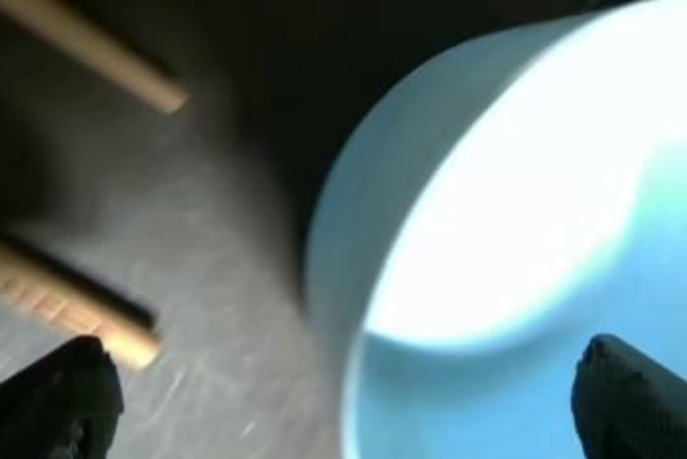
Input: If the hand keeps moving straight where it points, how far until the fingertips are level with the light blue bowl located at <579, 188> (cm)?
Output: Close to 6.8 cm.
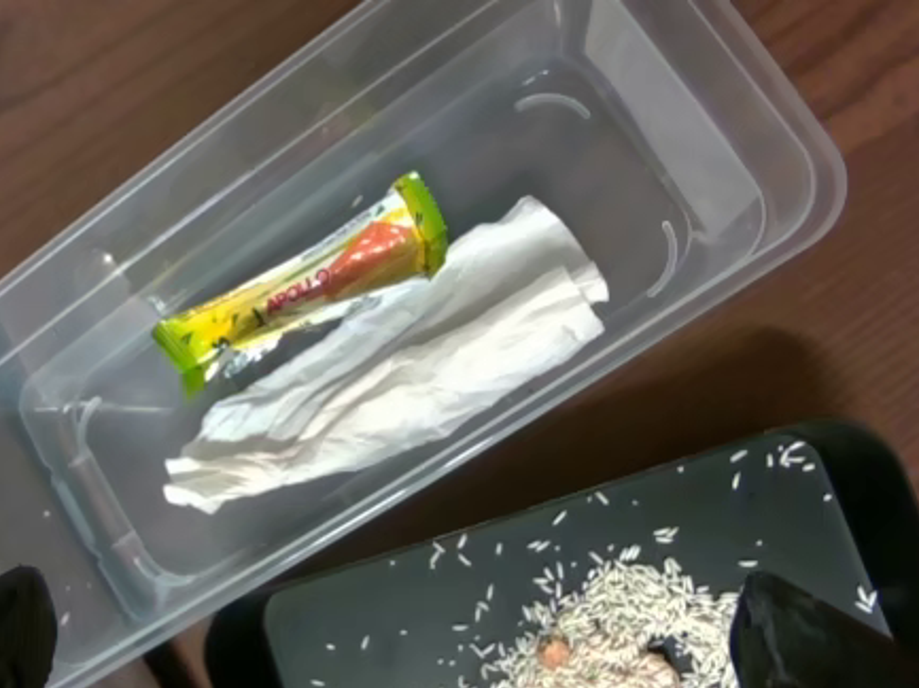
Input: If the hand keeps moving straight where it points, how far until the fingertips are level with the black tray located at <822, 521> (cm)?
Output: Close to 15.1 cm.
